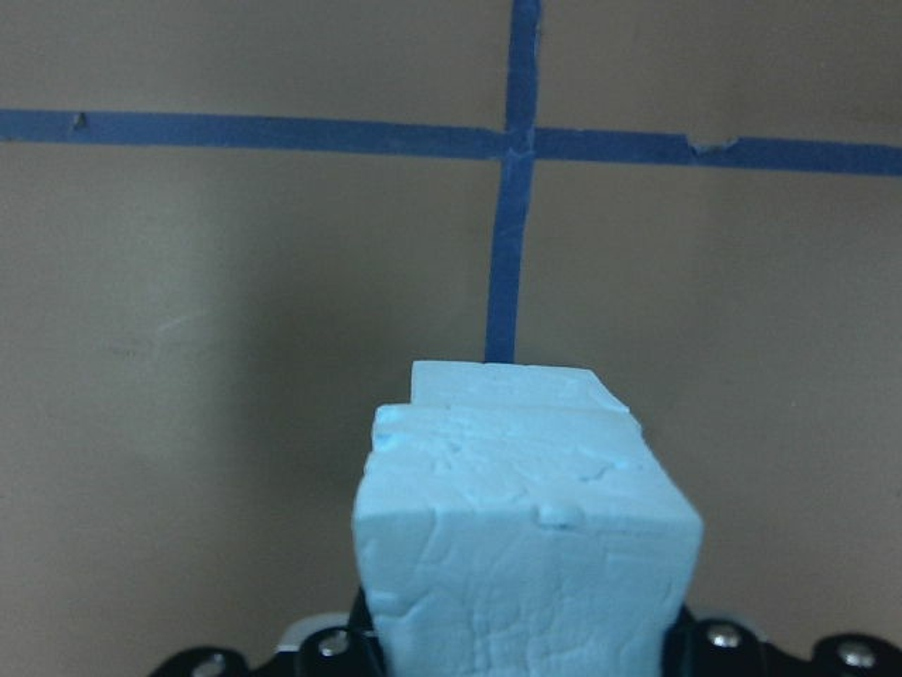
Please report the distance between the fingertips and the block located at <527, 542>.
1.9 inches
